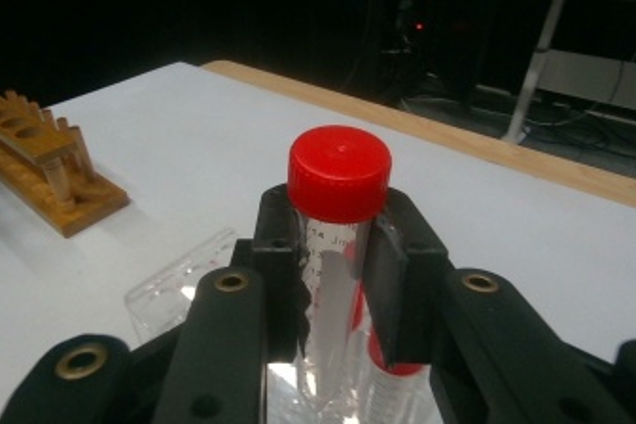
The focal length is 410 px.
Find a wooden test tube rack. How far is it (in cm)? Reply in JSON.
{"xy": [27, 146], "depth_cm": 32.8}
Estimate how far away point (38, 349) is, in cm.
27.8
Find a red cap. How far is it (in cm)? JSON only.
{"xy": [339, 158], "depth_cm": 7.0}
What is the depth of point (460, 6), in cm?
176.1
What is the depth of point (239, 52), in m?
1.747
